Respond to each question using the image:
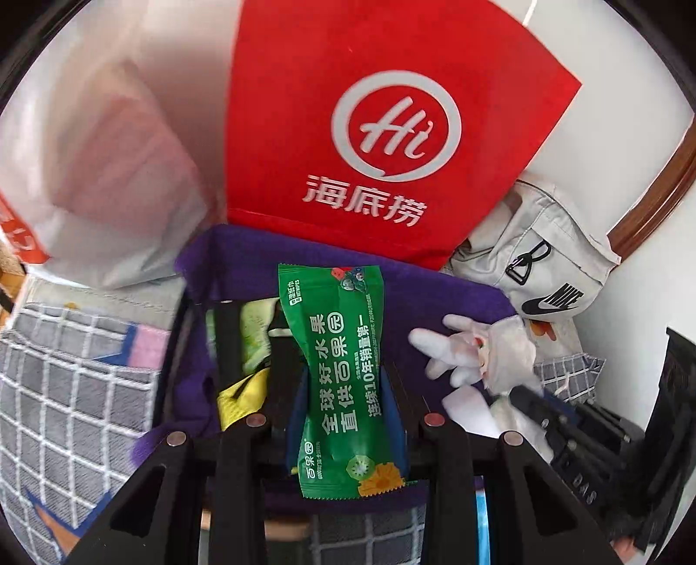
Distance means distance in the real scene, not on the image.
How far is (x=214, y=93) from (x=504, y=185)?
274 millimetres

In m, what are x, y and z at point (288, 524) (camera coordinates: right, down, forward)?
(-0.031, 0.125, 0.110)

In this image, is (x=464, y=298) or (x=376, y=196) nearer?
(x=376, y=196)

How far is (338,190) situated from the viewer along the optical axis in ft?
0.619

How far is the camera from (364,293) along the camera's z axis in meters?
0.130

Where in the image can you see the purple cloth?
[435, 296]

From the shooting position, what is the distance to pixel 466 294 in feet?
0.898

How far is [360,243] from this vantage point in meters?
0.238

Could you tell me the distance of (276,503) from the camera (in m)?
0.125

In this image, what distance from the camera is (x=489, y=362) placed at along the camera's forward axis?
0.669 ft

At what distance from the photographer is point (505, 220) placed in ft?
0.801

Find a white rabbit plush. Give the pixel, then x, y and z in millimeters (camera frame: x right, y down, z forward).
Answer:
[474,348], at (112, 40, 208)

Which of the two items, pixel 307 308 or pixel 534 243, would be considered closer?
pixel 307 308

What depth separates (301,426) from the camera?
0.305 feet

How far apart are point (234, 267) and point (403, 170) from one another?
6.33 inches

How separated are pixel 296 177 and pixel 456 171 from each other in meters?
0.120

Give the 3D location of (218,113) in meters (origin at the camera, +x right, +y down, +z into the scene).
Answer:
(-0.119, -0.179, 0.187)

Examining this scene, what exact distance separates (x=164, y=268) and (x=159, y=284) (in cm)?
2.4

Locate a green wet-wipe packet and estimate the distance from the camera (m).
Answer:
(344, 370), 0.115 m

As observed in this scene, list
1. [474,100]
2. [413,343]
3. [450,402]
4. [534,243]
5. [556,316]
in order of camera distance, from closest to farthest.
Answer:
[474,100], [450,402], [413,343], [534,243], [556,316]
